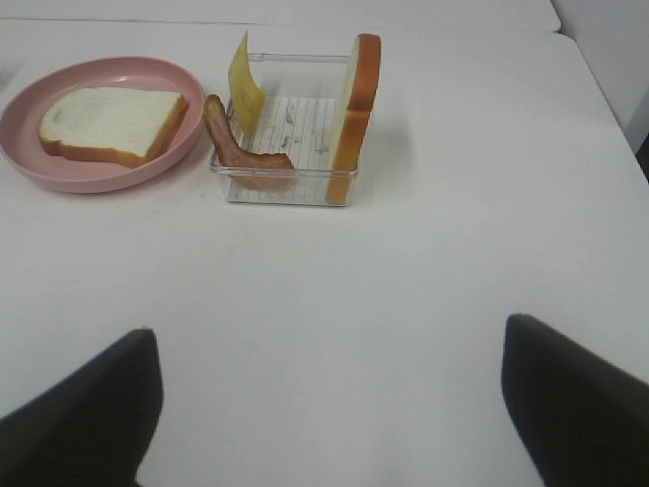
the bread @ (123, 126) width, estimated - 13 centimeters.
